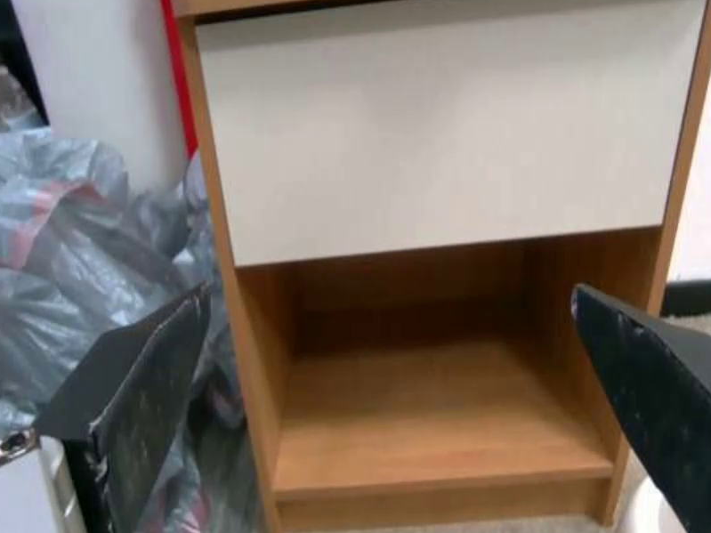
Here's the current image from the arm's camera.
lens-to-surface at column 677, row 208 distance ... 35.9 centimetres
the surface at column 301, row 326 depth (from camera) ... 69.8 centimetres
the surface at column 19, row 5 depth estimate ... 85.6 centimetres
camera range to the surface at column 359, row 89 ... 31.9 centimetres
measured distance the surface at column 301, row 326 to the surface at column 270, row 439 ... 23.0 centimetres
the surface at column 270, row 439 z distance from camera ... 48.0 centimetres
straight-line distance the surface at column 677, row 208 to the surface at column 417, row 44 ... 24.0 centimetres
